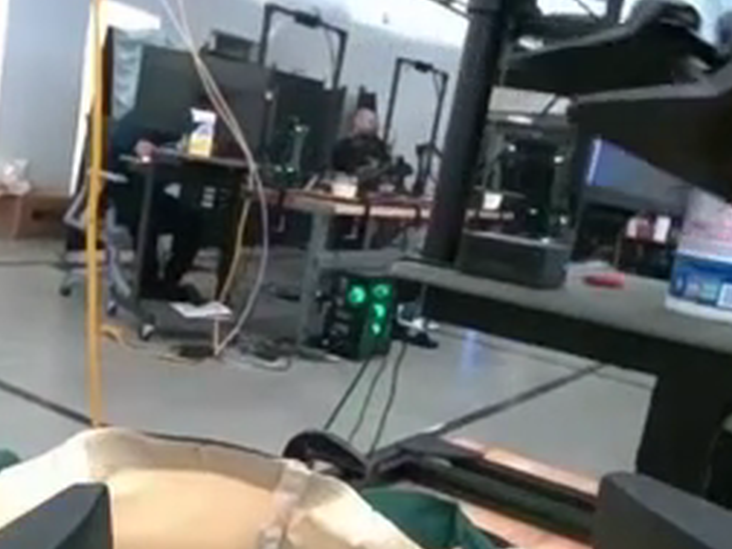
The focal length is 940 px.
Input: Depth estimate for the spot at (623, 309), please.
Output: roughly 1.171 m
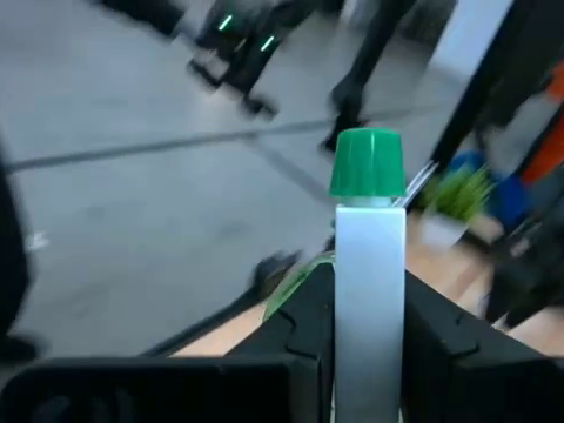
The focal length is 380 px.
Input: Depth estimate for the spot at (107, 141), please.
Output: roughly 2.568 m
